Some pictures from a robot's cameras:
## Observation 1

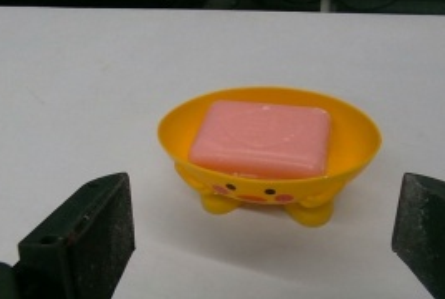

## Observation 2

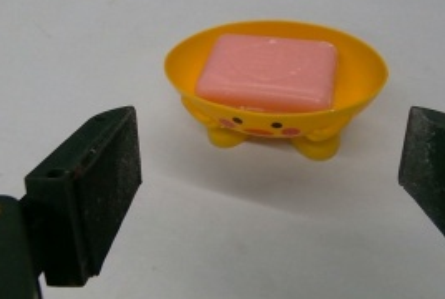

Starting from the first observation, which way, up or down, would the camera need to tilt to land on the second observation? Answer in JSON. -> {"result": "down"}
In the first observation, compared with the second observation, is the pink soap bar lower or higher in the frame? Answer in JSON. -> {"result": "lower"}
